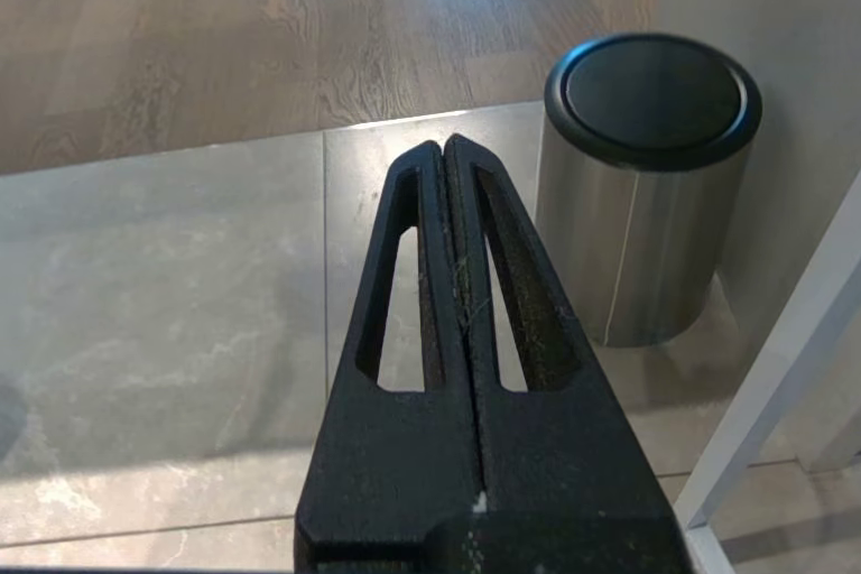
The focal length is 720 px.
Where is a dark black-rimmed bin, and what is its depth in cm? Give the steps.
Pixel: (649, 98)
Opposite edges: (541, 160), (730, 217)
Size in pixels = sqrt((730 - 541)^2 + (217 - 160)^2) = 197 px
Physical size: about 19.3 cm
Distance = focal length * physical size / size in pixels = 720 * 19.3 / 197 = 70.5 cm
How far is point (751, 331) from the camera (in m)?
0.80
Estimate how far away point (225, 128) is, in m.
1.15
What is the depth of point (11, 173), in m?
1.14
